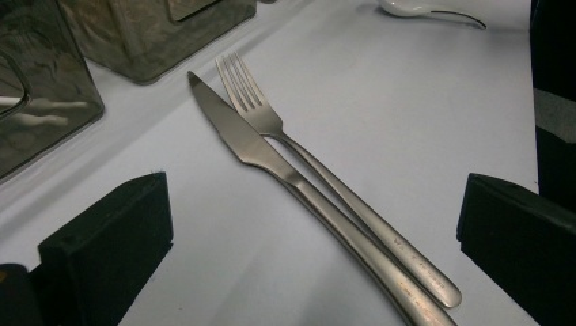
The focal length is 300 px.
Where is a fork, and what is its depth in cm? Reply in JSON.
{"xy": [249, 99], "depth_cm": 21.2}
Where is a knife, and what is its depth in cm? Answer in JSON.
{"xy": [420, 311], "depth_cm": 12.9}
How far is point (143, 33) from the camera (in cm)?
18.7
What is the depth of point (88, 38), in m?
0.201
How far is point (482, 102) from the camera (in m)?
0.241
